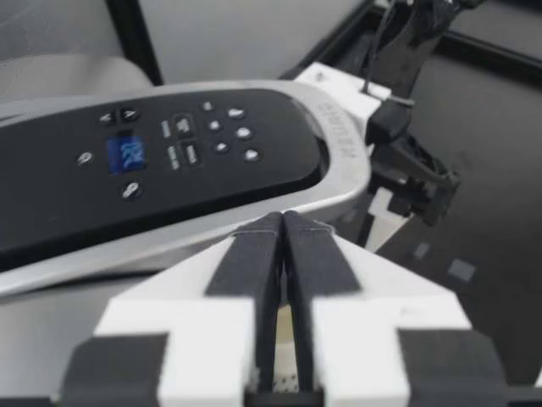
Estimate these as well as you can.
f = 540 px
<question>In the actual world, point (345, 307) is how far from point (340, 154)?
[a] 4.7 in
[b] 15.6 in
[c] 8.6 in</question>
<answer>[c] 8.6 in</answer>
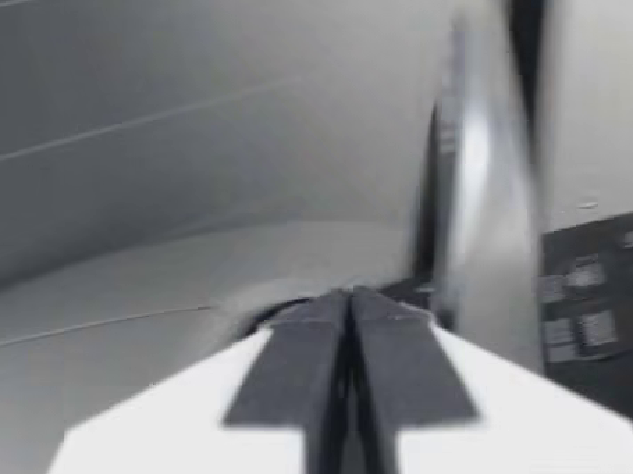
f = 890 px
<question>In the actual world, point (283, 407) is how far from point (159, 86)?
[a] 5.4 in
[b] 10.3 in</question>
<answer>[b] 10.3 in</answer>
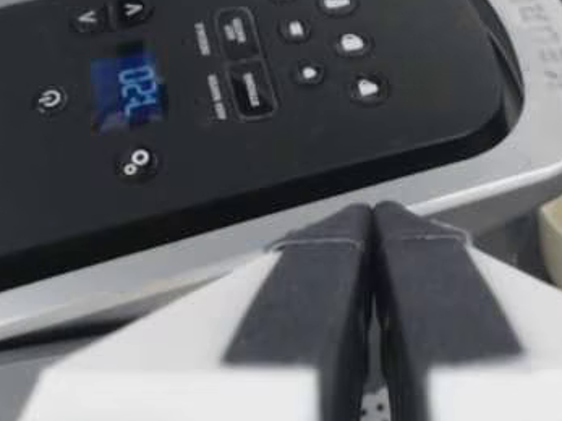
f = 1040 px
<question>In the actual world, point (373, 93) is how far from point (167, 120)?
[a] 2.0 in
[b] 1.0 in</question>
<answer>[a] 2.0 in</answer>
